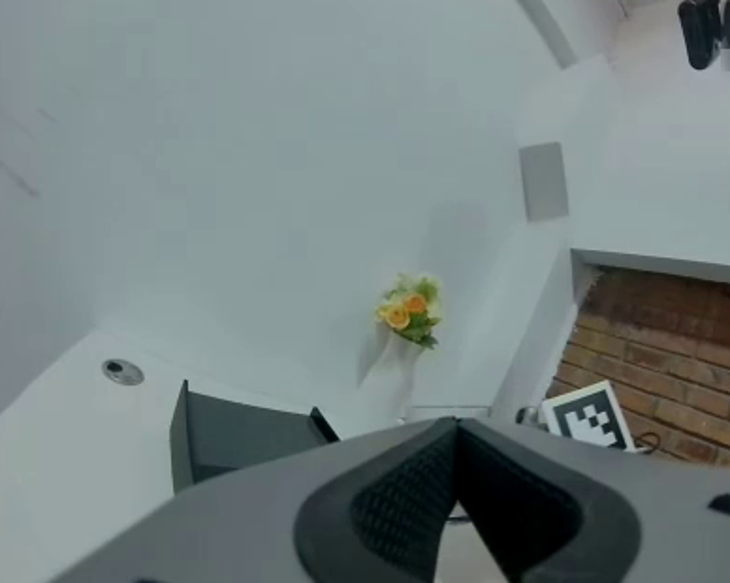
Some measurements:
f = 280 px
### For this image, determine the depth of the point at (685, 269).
About 14.8 in.

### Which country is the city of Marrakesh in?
Morocco

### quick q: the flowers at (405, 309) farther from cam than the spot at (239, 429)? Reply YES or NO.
YES

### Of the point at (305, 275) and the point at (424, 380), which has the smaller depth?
Should be the point at (305, 275).

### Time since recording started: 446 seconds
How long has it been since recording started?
It has been 446 seconds since recording started.

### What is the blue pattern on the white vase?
No blue pattern; it's plain white

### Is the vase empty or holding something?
Holding flowers

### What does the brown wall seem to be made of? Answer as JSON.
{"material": "brick"}

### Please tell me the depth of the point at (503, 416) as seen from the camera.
The point at (503, 416) sits about 25.0 in away.

